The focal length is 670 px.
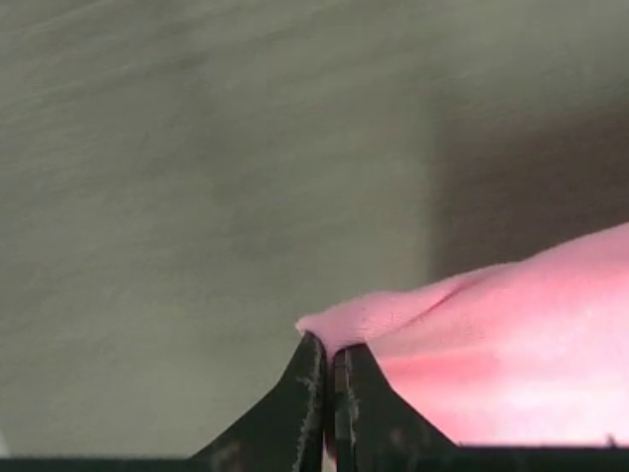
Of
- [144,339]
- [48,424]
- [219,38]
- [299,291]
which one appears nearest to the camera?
[219,38]

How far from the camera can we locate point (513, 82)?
22.5 centimetres

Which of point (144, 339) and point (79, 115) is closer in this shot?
point (79, 115)

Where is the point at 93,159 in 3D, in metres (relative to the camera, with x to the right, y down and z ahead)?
(-0.088, -0.030, 0.274)

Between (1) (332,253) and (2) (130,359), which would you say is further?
(2) (130,359)

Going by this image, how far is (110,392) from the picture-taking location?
1.003 ft

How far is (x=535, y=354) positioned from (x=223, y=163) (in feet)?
0.440

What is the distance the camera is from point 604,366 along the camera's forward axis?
0.214 metres

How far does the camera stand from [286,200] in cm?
25.8

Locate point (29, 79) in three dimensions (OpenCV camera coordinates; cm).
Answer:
(-11.1, -6.1, 27.1)

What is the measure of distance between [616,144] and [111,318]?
0.699 ft

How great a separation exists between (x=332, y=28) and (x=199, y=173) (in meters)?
0.075

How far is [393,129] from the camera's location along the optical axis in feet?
0.788

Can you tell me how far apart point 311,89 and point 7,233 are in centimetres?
15.0

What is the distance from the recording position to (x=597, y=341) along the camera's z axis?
209 mm

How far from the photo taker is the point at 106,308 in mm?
293

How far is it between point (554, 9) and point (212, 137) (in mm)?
129

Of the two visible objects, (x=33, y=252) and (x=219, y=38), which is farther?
(x=33, y=252)

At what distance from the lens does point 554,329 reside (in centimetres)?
20.4

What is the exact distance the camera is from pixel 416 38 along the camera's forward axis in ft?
0.753

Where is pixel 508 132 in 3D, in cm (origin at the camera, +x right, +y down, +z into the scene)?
(6.7, -3.6, 23.0)

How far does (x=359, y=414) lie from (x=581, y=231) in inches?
6.48

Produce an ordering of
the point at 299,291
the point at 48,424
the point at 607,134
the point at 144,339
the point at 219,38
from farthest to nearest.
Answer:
the point at 48,424, the point at 144,339, the point at 299,291, the point at 219,38, the point at 607,134
